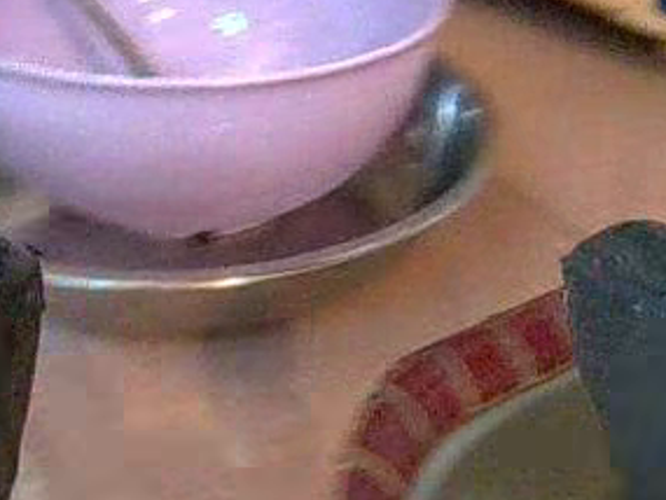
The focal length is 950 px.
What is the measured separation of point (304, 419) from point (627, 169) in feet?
0.526

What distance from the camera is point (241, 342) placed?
232mm

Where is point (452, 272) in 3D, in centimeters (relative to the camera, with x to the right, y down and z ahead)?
(3.2, 0.6, 26.2)

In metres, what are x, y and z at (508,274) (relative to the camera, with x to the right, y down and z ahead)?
(0.047, 0.006, 0.265)

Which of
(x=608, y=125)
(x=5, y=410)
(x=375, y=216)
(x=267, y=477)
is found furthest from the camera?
(x=608, y=125)

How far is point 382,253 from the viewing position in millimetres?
215

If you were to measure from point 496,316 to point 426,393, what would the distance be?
0.114ft

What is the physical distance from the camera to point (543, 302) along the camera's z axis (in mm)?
253

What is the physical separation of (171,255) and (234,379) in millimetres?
41

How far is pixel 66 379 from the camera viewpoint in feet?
0.712

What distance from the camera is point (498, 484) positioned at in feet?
0.802

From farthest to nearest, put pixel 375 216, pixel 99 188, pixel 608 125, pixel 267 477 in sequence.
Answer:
1. pixel 608 125
2. pixel 375 216
3. pixel 99 188
4. pixel 267 477

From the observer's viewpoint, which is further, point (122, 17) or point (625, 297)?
point (122, 17)

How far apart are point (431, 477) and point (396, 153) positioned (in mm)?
102

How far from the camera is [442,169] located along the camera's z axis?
26.0cm

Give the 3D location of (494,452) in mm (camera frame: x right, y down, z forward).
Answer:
(39, 49, 239)

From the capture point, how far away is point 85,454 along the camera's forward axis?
0.199 meters

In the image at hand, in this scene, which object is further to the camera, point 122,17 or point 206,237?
point 122,17

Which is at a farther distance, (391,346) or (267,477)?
(391,346)

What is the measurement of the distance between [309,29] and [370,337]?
0.386 feet

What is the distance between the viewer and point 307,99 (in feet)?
0.696

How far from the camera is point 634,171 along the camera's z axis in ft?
1.039

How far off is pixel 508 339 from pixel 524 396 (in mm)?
14
